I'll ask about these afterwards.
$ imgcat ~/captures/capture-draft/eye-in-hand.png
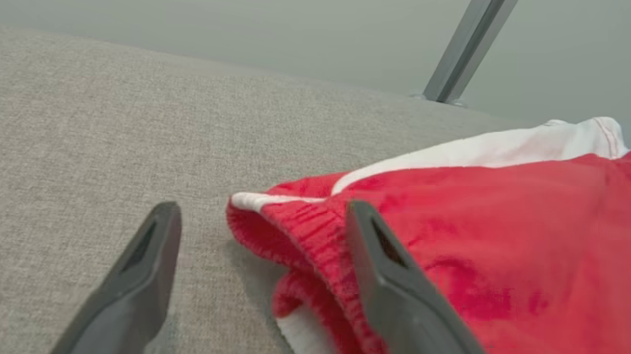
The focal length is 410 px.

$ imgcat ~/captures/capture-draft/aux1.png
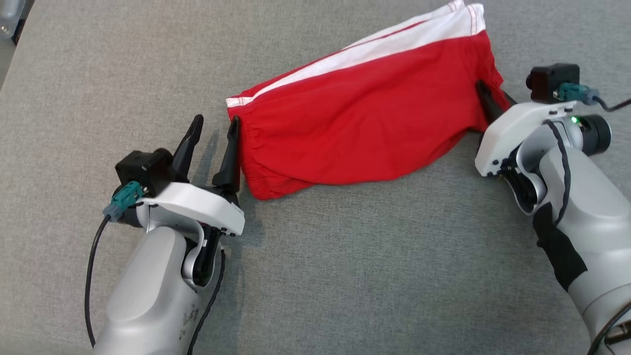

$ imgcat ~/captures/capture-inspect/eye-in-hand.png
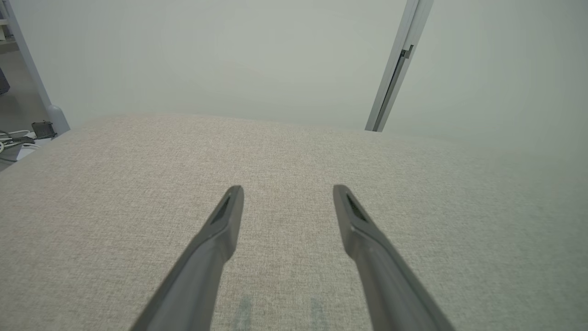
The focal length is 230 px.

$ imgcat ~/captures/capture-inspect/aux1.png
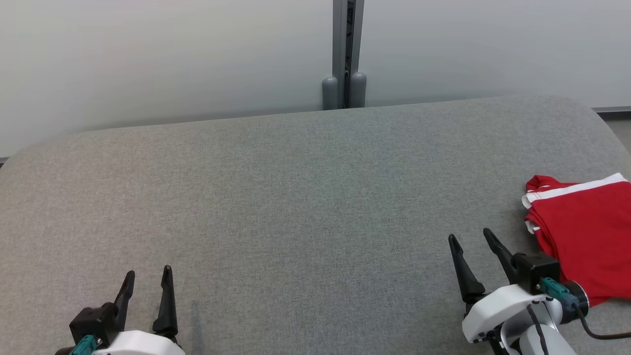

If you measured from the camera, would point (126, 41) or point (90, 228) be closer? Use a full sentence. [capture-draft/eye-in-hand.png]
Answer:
Of point (126, 41) and point (90, 228), nearest the camera position is point (90, 228).
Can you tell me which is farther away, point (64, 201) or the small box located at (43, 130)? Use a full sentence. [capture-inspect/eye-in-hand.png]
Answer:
Comparing point (64, 201) with the small box located at (43, 130), the object at greater depth is the small box located at (43, 130).
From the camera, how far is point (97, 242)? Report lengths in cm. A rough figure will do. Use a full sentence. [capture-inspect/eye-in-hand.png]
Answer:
Point (97, 242) appears at a camera distance of 17 centimeters.
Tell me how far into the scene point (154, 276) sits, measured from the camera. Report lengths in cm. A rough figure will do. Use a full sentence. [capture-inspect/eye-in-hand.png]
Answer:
Point (154, 276) sits 16 centimeters from the camera.
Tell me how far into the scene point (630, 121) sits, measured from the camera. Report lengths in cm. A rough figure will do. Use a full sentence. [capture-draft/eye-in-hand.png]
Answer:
The camera sees point (630, 121) at a depth of 74 centimeters.
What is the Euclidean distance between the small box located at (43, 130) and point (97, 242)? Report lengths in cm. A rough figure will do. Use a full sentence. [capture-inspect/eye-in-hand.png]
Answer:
Going straight from the small box located at (43, 130) to point (97, 242) covers 82 centimeters.
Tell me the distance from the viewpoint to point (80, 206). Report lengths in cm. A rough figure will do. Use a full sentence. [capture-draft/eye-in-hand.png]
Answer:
Measured from the camera, point (80, 206) is 16 centimeters away.
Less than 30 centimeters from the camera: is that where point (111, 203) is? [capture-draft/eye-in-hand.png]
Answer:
Yes.
